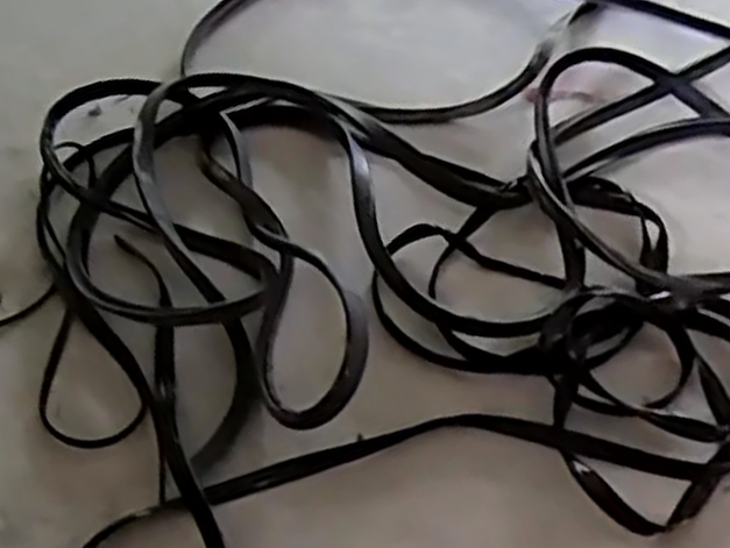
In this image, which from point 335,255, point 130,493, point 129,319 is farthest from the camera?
point 335,255

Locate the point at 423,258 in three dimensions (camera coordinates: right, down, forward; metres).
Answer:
(0.072, -0.019, 1.174)

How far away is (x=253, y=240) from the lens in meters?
1.172

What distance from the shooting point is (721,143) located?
1.381 metres

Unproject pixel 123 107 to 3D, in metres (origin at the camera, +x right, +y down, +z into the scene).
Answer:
(-0.359, -0.248, 1.349)

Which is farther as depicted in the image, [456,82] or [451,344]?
[456,82]

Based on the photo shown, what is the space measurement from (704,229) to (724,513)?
0.467m

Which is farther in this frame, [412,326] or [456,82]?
[456,82]

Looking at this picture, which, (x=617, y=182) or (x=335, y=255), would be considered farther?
(x=617, y=182)

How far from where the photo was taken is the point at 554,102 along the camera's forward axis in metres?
1.409

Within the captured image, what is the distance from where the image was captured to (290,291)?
3.547 feet

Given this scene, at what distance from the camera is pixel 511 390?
1032 millimetres

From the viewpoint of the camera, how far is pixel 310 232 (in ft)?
3.941

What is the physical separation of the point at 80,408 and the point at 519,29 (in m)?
0.998

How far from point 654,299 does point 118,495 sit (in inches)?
25.55

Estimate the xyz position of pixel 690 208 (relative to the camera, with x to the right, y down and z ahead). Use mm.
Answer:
(445, -90, 1314)

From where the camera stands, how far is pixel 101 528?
2.869ft

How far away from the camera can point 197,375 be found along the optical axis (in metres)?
1.104

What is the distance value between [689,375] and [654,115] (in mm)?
486

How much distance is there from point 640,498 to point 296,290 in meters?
0.433

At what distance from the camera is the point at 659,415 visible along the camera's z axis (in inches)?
40.38

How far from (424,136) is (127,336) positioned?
565 mm

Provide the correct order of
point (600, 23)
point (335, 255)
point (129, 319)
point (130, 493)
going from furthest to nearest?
point (600, 23) → point (335, 255) → point (129, 319) → point (130, 493)
